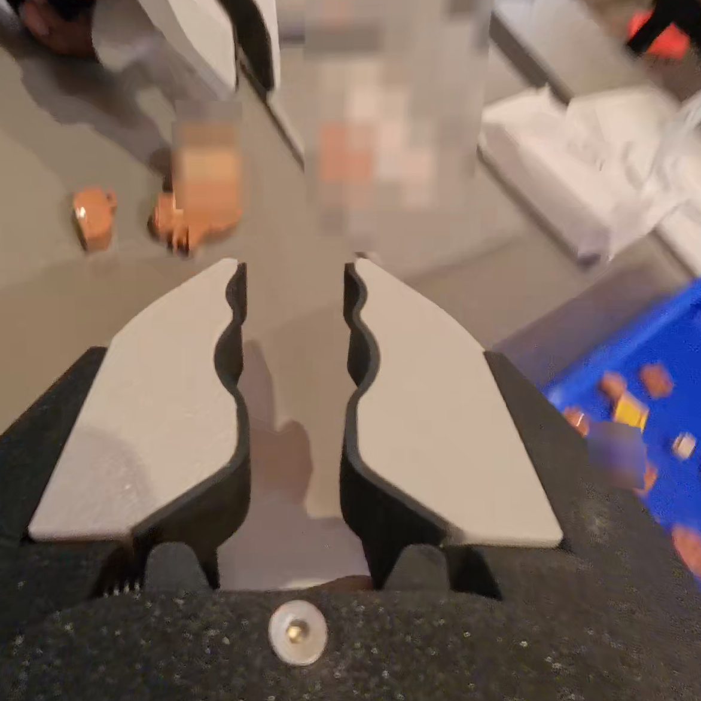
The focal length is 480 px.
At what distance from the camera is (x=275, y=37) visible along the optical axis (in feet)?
0.61

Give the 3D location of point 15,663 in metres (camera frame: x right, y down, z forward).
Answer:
(-0.033, 0.030, 0.047)

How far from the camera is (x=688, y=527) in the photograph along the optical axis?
269mm

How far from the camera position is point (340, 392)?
0.731 ft

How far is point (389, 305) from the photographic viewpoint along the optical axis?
0.11 metres

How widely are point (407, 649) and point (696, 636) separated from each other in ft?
0.11

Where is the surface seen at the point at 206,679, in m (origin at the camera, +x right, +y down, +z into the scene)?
(-0.014, 0.031, 0.049)

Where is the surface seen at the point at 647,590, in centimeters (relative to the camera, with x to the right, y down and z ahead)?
(3.4, 2.8, 6.6)

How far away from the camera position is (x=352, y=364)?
4.36 inches

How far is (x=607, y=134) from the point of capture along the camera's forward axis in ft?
1.33

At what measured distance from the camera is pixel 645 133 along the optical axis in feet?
1.42

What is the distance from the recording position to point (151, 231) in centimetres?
21.3

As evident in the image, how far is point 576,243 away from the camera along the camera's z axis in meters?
0.32
